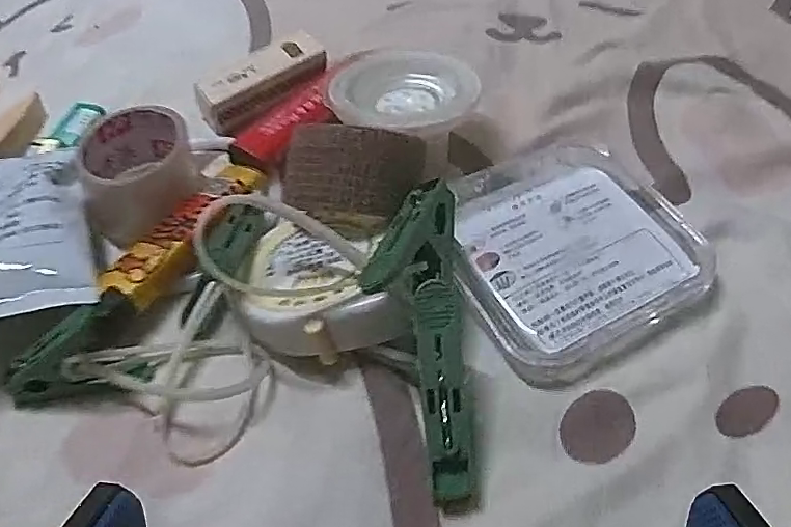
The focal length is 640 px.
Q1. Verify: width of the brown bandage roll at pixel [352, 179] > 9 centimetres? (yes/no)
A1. No

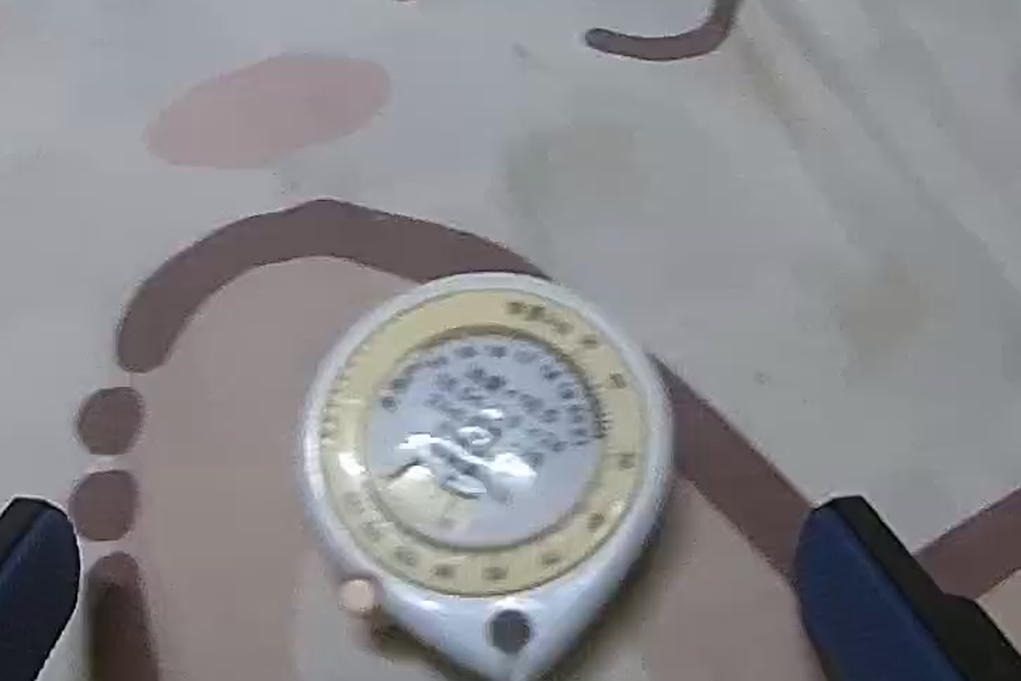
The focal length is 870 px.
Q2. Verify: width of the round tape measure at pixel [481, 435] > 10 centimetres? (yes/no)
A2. No

